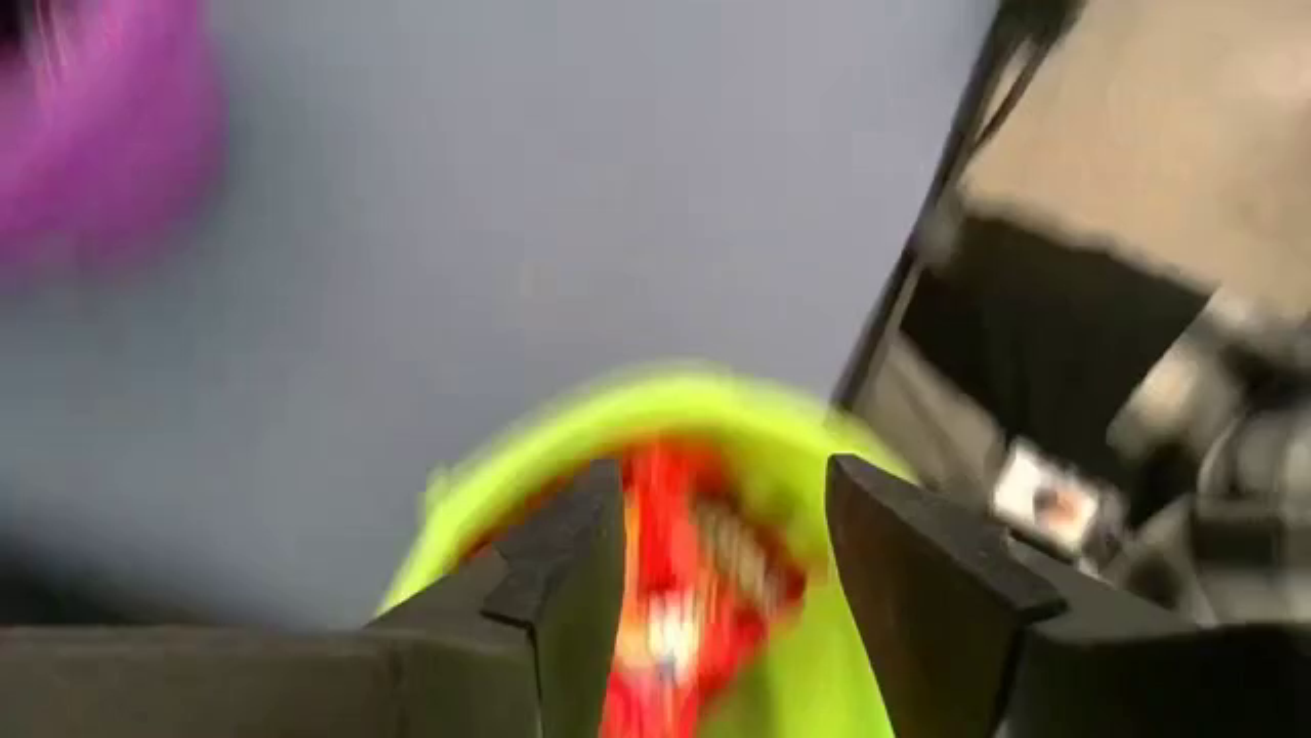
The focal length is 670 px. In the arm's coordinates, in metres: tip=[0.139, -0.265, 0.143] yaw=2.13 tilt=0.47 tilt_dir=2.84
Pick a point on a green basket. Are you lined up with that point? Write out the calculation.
Green basket: pixel (607, 417)
Spot straight below the gripper: (542, 408)
Offset right in the image ≈ -0.006 m (measured in the arm's xy plane; from this camera angle, the point appears right of the landing spot)
Offset up in the image ≈ 0.007 m
Image right, in the arm's axes = (cos(yaw), sin(yaw)) = (cos(2.13), sin(2.13)) = (-0.531, 0.848)
Image up, in the arm's axes = (-sin(yaw), cos(yaw)) = (-0.848, -0.531)
Move = offset right × image right + offset up × image up = -0.006 × (-0.531, 0.848) + 0.007 × (-0.848, -0.531) = (-0.003, -0.009) m
Goal = tip + move = (0.139, -0.265) + (-0.003, -0.009) = (0.136, -0.274) m
Distance to move = √((-0.003)² + (-0.009)²) = 0.009 m
Lined up (within 0.02 m)? 0.009 < 0.02, so yes
